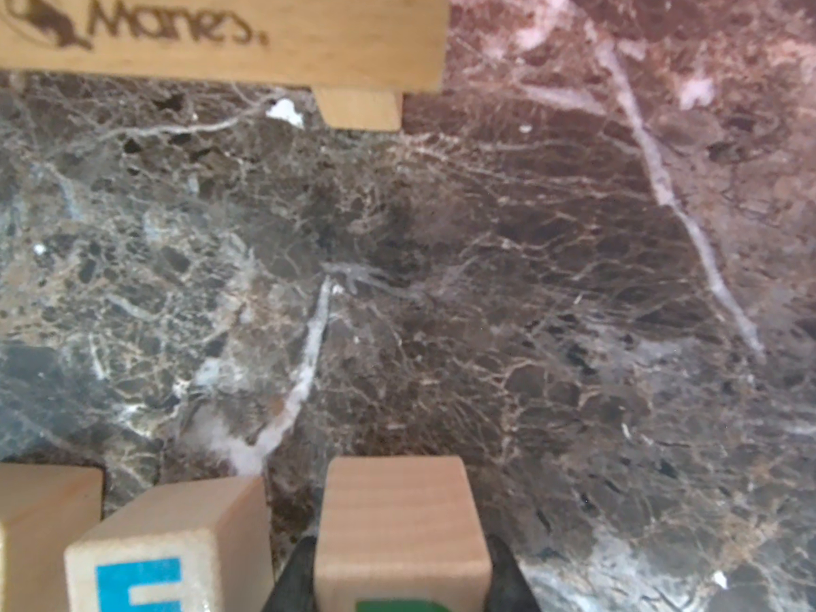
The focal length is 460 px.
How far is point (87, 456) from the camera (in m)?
0.115
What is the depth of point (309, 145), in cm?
11.5
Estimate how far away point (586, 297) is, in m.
0.112
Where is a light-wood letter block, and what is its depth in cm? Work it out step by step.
Position in the image: (400, 577)
Endpoints: (314, 575), (491, 575)
Apparent span = 491 - 314 = 177 px
Physical span ≈ 2.9 cm
Depth = focal length * physical span / apparent span = 460 * 2.9 / 177 = 7.5 cm
